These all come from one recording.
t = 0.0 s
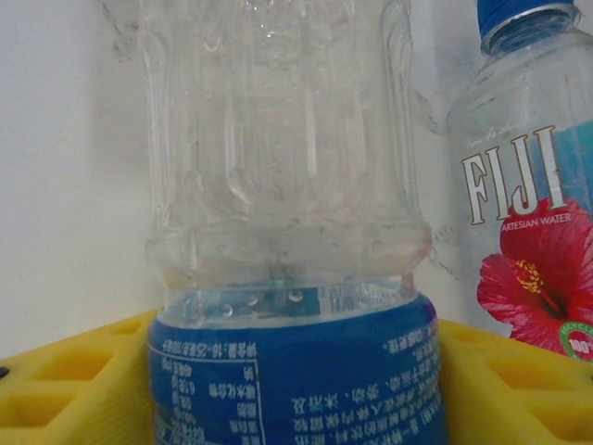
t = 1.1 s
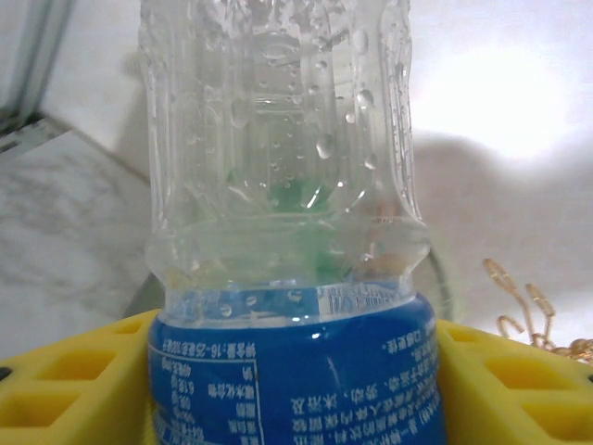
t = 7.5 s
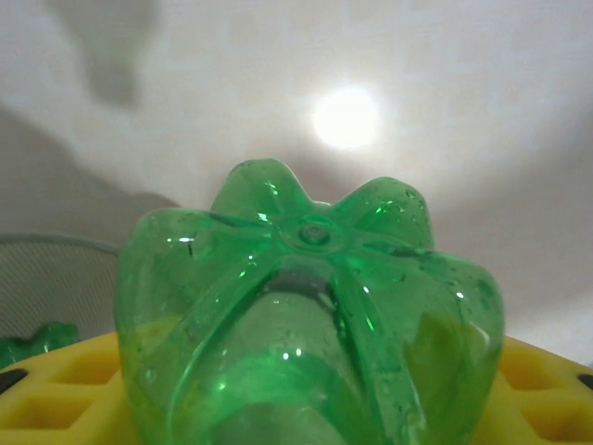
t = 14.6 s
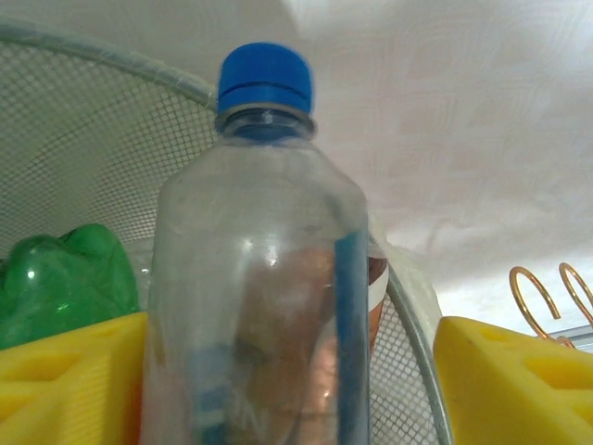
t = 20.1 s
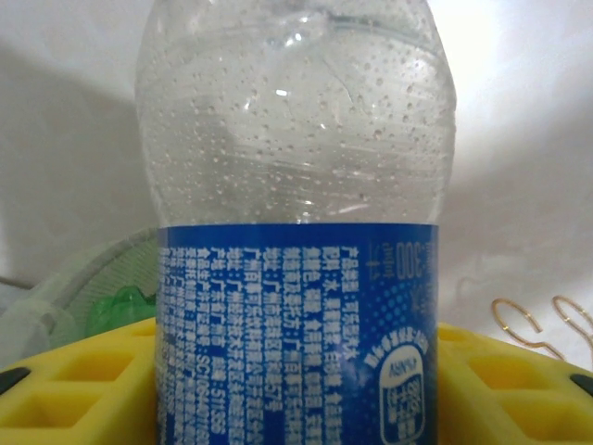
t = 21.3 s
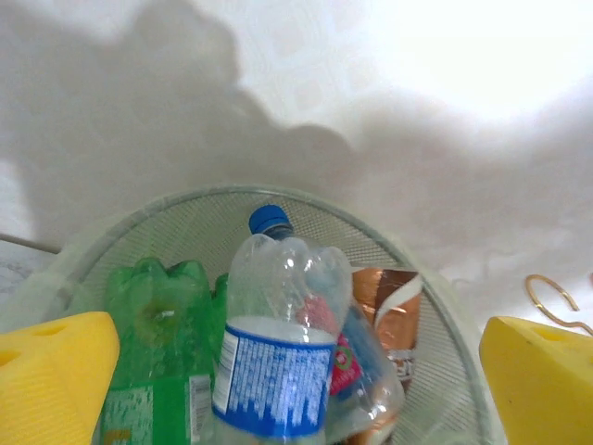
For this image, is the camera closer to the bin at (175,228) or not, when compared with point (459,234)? yes
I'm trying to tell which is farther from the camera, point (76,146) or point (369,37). point (76,146)
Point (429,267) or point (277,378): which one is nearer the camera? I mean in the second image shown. point (277,378)
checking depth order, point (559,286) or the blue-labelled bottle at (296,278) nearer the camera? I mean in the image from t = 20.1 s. the blue-labelled bottle at (296,278)
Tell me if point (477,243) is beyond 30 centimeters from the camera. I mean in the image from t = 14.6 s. yes
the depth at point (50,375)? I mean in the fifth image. 6.5 centimeters
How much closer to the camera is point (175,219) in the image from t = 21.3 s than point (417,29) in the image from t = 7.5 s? 4.6 centimeters
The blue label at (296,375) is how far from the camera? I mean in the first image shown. 5.7 centimeters
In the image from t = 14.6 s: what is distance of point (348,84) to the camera 22.5 centimeters
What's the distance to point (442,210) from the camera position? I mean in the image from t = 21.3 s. 39.2 centimeters
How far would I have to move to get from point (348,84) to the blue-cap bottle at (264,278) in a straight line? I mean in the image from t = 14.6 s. 17.6 centimeters
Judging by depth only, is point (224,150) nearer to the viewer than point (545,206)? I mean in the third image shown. yes
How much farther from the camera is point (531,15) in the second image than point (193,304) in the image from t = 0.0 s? 30.6 centimeters
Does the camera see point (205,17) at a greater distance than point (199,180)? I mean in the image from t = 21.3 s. no
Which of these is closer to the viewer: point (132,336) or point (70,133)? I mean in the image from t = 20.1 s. point (132,336)
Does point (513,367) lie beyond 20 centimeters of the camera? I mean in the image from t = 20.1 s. no
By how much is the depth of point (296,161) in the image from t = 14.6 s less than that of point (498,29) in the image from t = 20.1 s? 16.5 centimeters
